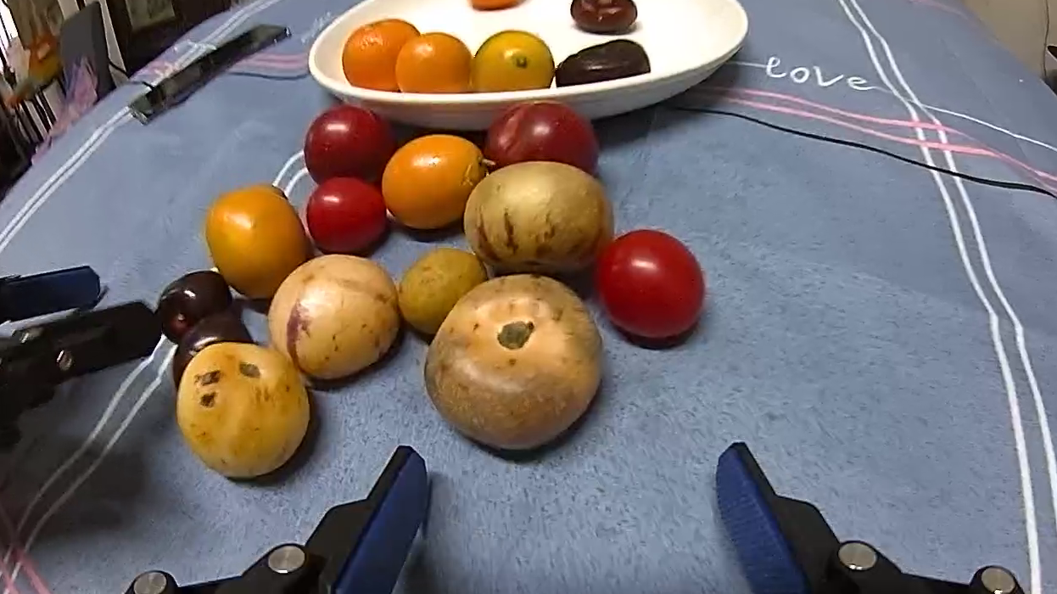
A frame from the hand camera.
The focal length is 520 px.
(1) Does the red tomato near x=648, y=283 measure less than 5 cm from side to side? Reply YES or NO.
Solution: YES
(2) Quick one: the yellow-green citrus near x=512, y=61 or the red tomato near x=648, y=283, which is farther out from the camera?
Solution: the yellow-green citrus
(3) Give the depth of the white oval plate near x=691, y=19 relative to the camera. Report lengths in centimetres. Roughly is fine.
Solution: 28 cm
